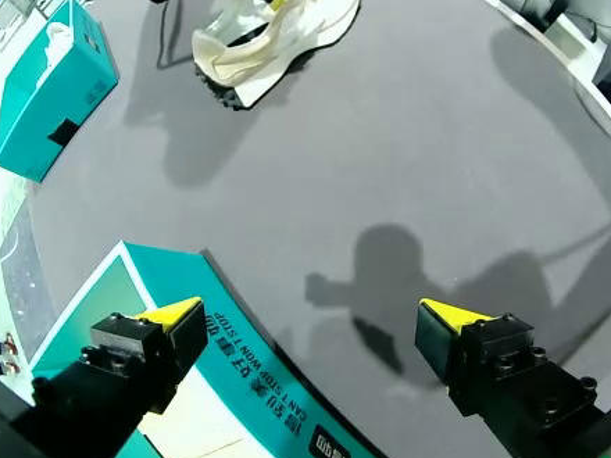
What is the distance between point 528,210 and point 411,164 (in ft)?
0.528

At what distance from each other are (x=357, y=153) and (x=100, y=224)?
405 millimetres

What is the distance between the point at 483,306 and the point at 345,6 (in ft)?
1.403

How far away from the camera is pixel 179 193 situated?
1.201 feet

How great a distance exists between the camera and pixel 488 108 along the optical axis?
1.002ft

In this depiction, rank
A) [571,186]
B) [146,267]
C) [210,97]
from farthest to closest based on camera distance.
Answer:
[210,97] > [571,186] > [146,267]

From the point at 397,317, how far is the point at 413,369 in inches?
2.61

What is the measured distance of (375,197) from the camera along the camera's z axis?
0.319 metres

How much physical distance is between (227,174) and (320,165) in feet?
0.387

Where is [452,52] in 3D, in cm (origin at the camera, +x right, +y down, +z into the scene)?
(20.7, -24.9, 32.5)

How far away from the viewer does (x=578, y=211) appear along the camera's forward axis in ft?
0.863

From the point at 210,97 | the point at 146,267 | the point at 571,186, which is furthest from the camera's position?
the point at 210,97

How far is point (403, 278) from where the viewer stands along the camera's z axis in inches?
11.87

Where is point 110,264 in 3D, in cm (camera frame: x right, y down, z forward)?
(-16.8, 3.5, 21.2)

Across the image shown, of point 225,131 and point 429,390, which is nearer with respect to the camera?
point 429,390

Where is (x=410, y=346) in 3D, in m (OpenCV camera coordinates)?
(0.111, 0.131, 0.290)

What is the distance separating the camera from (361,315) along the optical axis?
0.999 feet

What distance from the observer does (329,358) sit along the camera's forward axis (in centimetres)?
30.4

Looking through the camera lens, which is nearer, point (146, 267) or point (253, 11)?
point (146, 267)

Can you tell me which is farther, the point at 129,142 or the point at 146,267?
the point at 129,142

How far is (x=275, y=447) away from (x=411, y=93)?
40.3 centimetres

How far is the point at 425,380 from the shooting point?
280 mm

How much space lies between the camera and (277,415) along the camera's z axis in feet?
0.712
